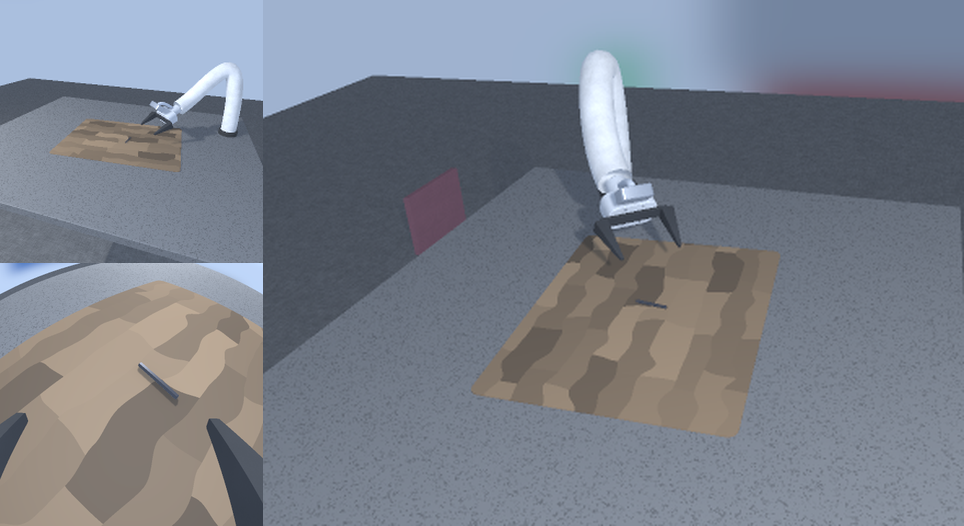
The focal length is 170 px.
Prompt: Is pixel (88, 345) nearer to the camera than pixel (127, 378), or the other way round?
(A) pixel (127, 378) (B) pixel (88, 345)
Response: (A) pixel (127, 378)

Prompt: Tell me how far it is between pixel (129, 274) and pixel (261, 370).
(A) 15.8 inches (B) 7.3 inches
Response: (A) 15.8 inches

Prompt: How far away from the viewer does pixel (118, 453) sit?
(A) 18.9 inches (B) 8.2 inches (C) 12.5 inches (D) 5.4 inches
Response: (D) 5.4 inches

